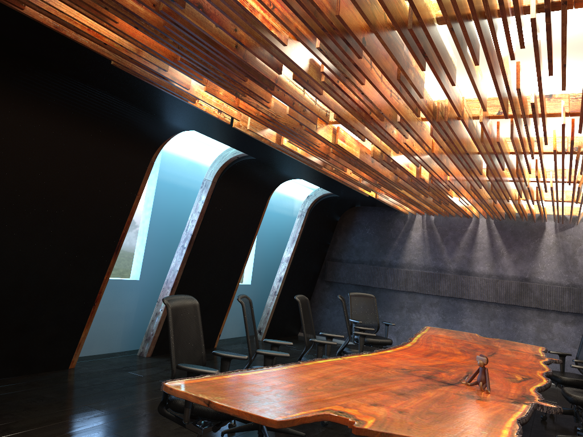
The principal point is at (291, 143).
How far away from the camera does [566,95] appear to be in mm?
4348

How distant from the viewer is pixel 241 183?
816cm

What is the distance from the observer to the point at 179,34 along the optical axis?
3245mm

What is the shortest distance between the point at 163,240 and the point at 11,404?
382 centimetres

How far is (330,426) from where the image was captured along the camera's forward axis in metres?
5.11

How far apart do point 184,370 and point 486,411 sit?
1938 mm

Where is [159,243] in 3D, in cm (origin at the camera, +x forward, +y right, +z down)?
(827, -218, 165)

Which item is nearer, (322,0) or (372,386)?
(322,0)

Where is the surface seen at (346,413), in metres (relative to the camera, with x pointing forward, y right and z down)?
(2.66, 0.29, 1.44)

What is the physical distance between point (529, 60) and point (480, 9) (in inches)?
81.9

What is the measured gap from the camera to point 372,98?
4.07 meters

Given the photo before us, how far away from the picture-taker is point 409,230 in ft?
36.0

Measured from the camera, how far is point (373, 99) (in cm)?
409

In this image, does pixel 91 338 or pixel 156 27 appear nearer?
pixel 156 27

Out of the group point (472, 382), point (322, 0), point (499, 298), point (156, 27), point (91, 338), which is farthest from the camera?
point (499, 298)

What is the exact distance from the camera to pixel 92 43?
3651 millimetres

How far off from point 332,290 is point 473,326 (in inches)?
122

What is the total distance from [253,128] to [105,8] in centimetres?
260

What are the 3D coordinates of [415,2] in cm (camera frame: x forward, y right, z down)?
(258, 64, -73)

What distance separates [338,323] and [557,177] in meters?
6.68

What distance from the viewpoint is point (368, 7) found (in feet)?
9.03

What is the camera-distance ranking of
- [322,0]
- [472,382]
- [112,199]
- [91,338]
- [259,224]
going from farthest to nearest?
1. [259,224]
2. [91,338]
3. [112,199]
4. [472,382]
5. [322,0]
